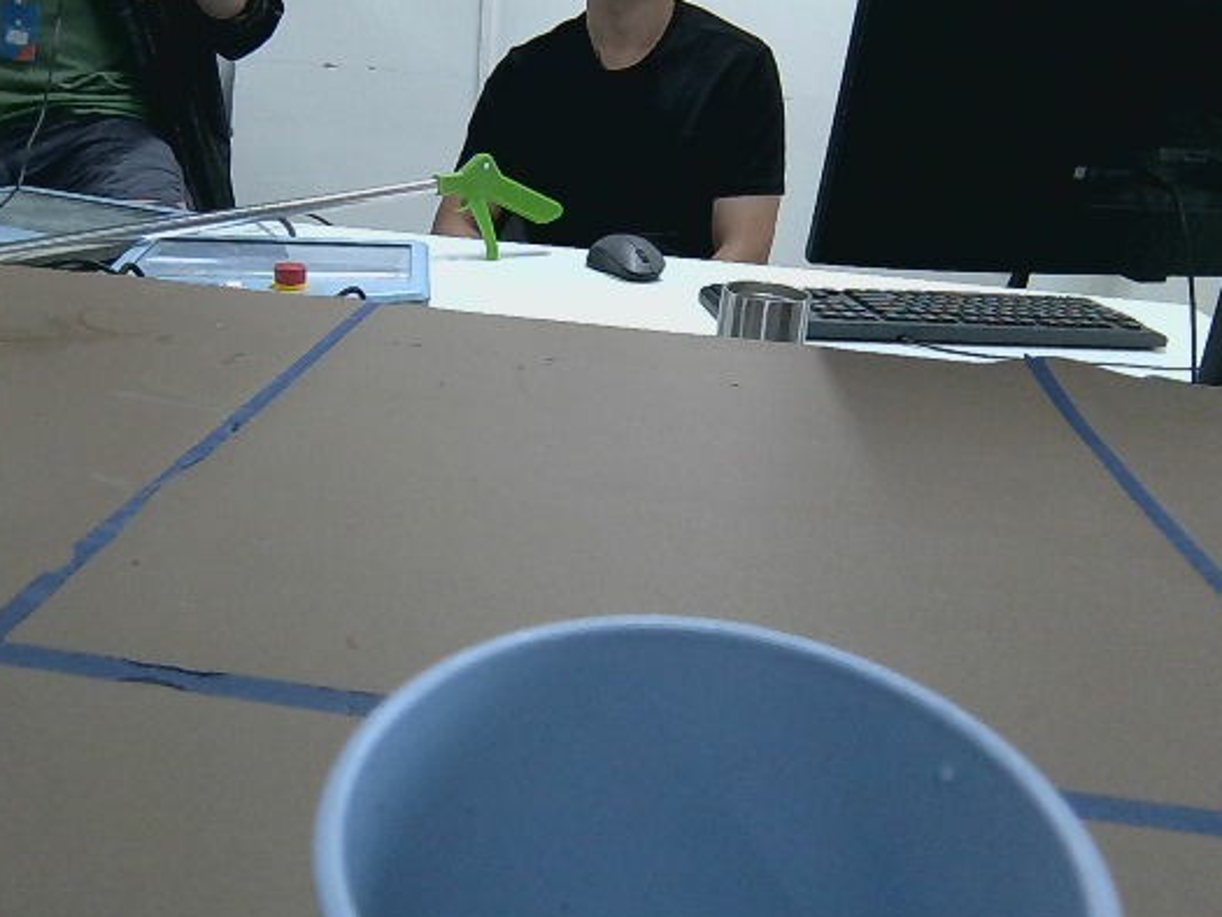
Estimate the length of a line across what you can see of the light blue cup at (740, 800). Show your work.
Actual span ~ 8.3 cm
Edge pixels: (322, 800), (1060, 800)
Span in pixels = 1060 - 322 = 738 px
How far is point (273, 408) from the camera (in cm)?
50.3
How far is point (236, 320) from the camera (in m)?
0.631
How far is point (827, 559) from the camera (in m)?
0.394
